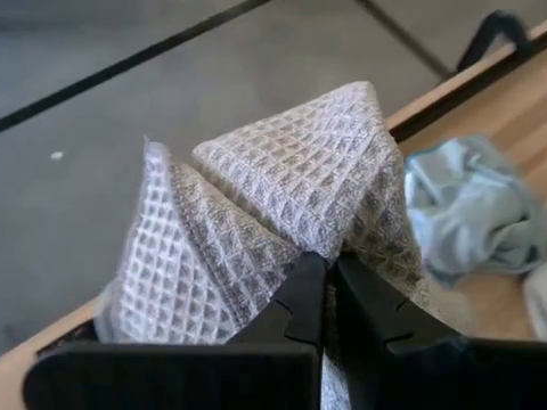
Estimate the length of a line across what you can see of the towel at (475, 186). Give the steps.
True size ≈ 18.4 cm
Edges: (465, 137), (492, 271)
Size in the image = √((492 − 465)² + (271 − 137)²) = 137 px
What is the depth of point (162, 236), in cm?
12.2
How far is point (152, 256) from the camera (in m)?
0.125
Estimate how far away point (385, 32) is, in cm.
180.1
